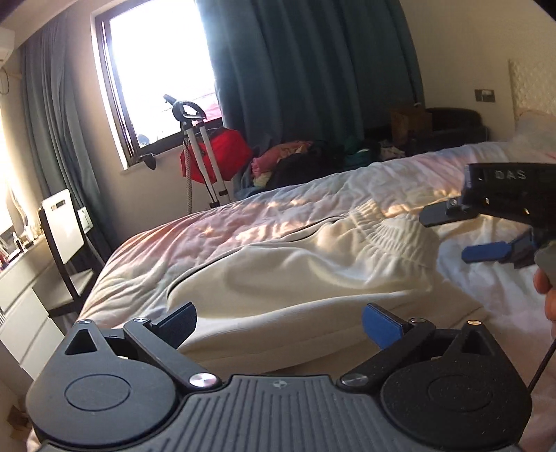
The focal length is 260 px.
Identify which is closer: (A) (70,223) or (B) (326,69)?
(A) (70,223)

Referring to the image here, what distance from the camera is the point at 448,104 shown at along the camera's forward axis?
4.612 feet

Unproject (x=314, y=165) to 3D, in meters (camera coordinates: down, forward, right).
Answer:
(-0.358, 1.195, 0.163)

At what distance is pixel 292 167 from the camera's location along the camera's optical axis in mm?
1213

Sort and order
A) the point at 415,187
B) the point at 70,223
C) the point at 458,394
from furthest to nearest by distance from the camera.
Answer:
1. the point at 70,223
2. the point at 415,187
3. the point at 458,394

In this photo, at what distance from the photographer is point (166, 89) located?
149.0cm

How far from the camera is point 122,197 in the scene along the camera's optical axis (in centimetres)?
160.6

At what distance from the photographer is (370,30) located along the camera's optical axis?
134.1cm

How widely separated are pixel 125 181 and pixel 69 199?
0.52m

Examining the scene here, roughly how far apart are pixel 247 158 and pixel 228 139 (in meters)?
0.16

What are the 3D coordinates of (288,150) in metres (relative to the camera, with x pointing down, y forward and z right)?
(-0.526, 1.452, 0.051)

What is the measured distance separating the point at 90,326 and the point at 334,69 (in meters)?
1.89

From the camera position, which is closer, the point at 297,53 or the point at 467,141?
the point at 467,141

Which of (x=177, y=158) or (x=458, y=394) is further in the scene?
(x=177, y=158)

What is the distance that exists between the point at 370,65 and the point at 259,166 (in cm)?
113.8

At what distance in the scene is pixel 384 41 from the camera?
1385 mm

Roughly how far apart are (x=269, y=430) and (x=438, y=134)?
4.767ft

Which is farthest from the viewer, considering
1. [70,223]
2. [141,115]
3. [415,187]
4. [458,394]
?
[141,115]

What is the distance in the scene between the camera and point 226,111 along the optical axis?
4.756 ft

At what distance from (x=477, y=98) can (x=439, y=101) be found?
0.41 meters

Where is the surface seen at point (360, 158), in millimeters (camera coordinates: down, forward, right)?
(-421, 1233, 408)

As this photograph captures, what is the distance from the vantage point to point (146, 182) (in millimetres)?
1599

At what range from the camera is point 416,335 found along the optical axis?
0.08m
